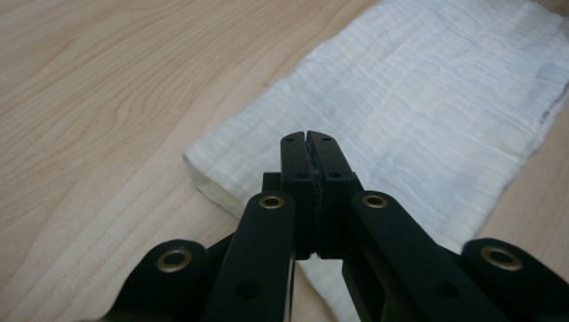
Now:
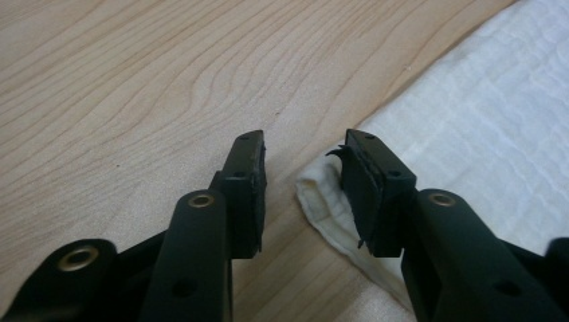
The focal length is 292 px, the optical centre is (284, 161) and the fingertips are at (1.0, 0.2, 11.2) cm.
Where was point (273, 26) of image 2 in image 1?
[174, 66]
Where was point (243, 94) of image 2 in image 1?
[152, 114]
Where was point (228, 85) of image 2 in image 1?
[142, 108]
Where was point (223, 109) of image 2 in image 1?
[138, 124]
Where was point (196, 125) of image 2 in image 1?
[119, 137]
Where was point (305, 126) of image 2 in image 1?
[194, 129]
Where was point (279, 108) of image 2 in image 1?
[177, 120]
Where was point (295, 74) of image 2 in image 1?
[188, 97]
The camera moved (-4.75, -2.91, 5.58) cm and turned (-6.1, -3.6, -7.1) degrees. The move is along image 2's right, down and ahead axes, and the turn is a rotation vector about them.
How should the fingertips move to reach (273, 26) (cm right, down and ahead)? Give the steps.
Match in image 1: (174, 66)
Lens distortion: small
With the camera's turn undone = (174, 66) rotated by (6.1, 3.6, 7.1) degrees = (205, 20)
Disparity in x = 205 - 273 = -68 px
Pixels from centre = 205 - 284 = -79 px
Depth = (focal length * move right - pixels from centre * move ahead) / disparity = (292 * (-4.75) - (-79) * 5.58) / (-68) = (-1387 - (-440.82)) / (-68) = -946.18 / (-68) = 13.9 cm
Right of the camera = (x - centre x) * depth / focal length = (273 - 284) * 13.9 / 292 = -0.5 cm
Down from the camera = (y - centre y) * depth / focal length = (26 - 161) * 13.9 / 292 = -6.4 cm
Offset = (right, down, depth) - fingertips = (-0.5, -6.4, 13.9) - (1.0, 0.2, 11.2) = (-1.5, -6.6, 2.7) cm
Between the fingers? no
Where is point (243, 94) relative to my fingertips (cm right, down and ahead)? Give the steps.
Match in image 1: (152, 114)
Lens distortion: small
With the camera's turn undone = (152, 114) rotated by (6.1, 3.6, 7.1) degrees = (179, 68)
Disparity in x = 179 - 243 = -64 px
Pixels from centre = 179 - 284 = -105 px
Depth = (focal length * move right - pixels from centre * move ahead) / disparity = (292 * (-4.75) - (-105) * 5.58) / (-64) = (-1387 - (-585.9)) / (-64) = -801.1 / (-64) = 12.5 cm
Right of the camera = (x - centre x) * depth / focal length = (243 - 284) * 12.5 / 292 = -1.8 cm
Down from the camera = (y - centre y) * depth / focal length = (94 - 161) * 12.5 / 292 = -2.9 cm
Offset = (right, down, depth) - fingertips = (-1.8, -2.9, 12.5) - (1.0, 0.2, 11.2) = (-2.8, -3.1, 1.3) cm
Between the fingers? no
